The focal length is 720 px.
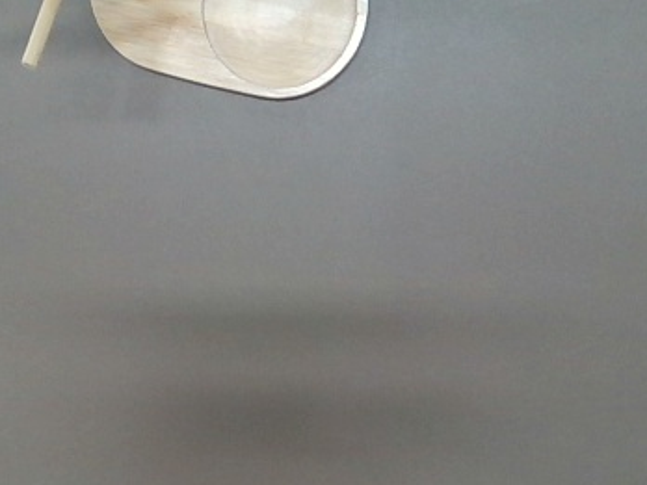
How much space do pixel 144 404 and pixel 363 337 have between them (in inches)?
7.81

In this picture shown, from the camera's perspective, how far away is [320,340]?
0.600m

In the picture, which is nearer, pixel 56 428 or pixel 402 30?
pixel 402 30

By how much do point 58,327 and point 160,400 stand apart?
0.356 feet

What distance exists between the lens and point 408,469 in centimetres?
61.4

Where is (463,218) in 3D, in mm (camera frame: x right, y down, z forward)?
(110, -19, 586)

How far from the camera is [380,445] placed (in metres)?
0.612

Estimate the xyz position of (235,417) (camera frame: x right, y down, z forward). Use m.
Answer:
(-0.076, 0.150, 0.611)

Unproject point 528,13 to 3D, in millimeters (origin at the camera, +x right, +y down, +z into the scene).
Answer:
(153, -172, 565)

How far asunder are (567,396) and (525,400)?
0.034 m

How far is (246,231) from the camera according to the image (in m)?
0.590

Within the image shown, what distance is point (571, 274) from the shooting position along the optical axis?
1.937ft

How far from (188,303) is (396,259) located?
17.6 centimetres

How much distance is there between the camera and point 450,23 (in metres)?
0.567

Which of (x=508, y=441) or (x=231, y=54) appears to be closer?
(x=231, y=54)

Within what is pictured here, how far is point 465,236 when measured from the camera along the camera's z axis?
0.588 m

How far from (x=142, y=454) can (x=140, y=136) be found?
0.276 metres

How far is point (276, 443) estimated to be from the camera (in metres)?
0.613

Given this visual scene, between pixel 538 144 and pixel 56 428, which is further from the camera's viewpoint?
pixel 56 428

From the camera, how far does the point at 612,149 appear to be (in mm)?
577

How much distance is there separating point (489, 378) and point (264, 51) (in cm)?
32.0
